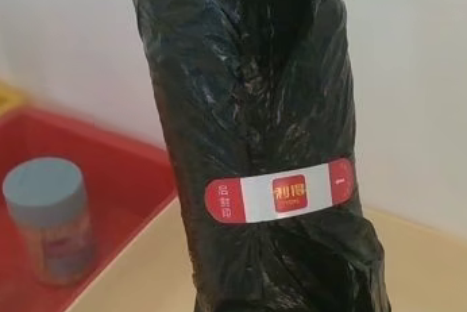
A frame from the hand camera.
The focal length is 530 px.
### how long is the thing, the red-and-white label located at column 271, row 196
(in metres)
It's 0.033 m long.

